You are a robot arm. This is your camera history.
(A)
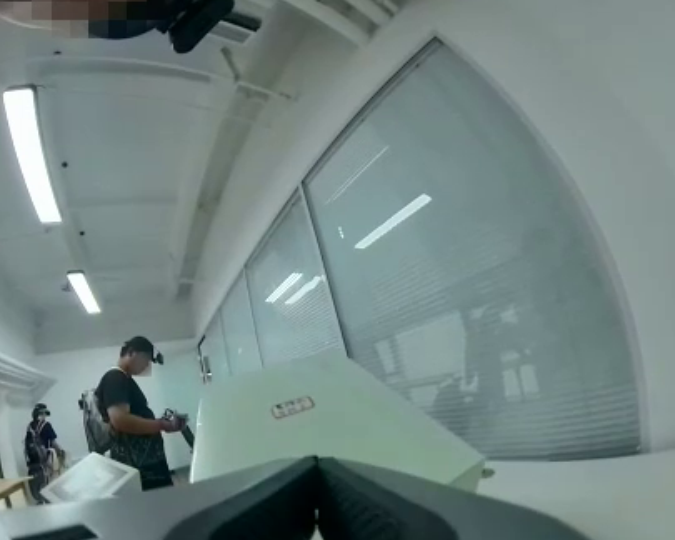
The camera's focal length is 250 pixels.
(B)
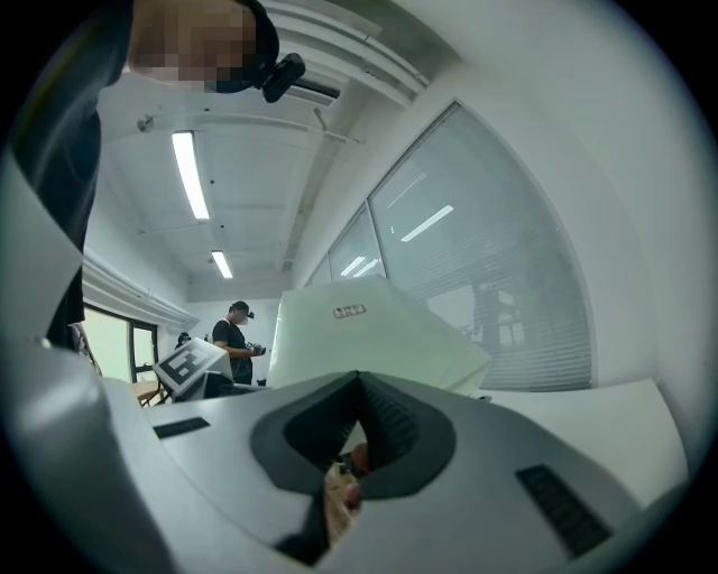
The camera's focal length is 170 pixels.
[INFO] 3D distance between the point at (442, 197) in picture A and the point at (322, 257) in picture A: 70.5cm.
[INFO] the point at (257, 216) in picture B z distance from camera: 269.7cm.
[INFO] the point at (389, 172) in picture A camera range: 111.8cm.
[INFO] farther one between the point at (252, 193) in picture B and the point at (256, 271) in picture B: The point at (256, 271) in picture B.
